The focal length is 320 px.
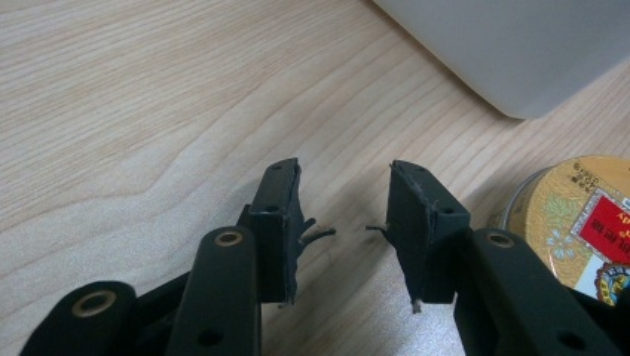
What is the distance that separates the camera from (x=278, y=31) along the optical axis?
14.3 cm

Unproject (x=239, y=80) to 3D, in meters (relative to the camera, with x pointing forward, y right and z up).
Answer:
(0.131, -0.030, 0.039)

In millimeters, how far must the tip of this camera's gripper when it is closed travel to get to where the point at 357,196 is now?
6

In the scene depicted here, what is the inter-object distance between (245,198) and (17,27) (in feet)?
0.39

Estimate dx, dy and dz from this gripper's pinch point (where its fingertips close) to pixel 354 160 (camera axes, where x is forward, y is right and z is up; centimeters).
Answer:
(0.9, 0.5, 1.3)

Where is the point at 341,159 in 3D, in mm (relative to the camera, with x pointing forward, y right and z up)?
(121, 10, 7)

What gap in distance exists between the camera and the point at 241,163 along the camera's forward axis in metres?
0.12

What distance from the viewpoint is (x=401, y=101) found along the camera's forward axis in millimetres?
135

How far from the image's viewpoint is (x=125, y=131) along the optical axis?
11.7 centimetres

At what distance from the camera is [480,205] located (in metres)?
0.12

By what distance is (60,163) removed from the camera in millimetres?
110

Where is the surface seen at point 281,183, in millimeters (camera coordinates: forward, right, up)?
(83, -8, -1)

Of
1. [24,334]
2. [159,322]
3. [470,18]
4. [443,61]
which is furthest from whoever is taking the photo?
[443,61]

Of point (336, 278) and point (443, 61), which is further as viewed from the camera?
point (443, 61)

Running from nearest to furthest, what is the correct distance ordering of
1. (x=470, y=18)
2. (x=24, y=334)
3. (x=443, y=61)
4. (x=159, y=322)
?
(x=159, y=322) < (x=24, y=334) < (x=470, y=18) < (x=443, y=61)

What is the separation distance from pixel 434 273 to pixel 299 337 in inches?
1.84

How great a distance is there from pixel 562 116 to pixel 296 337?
144 millimetres

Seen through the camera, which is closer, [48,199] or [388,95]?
[48,199]

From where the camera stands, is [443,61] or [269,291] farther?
[443,61]

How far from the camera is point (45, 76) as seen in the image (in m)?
0.12

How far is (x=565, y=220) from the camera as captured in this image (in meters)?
0.09

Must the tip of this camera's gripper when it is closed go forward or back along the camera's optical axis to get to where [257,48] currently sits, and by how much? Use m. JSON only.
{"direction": "forward", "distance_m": 0.026}

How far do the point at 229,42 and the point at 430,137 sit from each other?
9.3 cm

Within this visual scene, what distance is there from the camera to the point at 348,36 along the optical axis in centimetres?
14.6

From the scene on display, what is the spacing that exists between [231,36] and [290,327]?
0.389 feet

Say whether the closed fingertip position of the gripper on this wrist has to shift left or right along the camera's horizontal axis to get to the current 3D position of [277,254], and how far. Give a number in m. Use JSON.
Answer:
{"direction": "left", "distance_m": 0.019}

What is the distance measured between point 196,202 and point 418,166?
7.3 cm
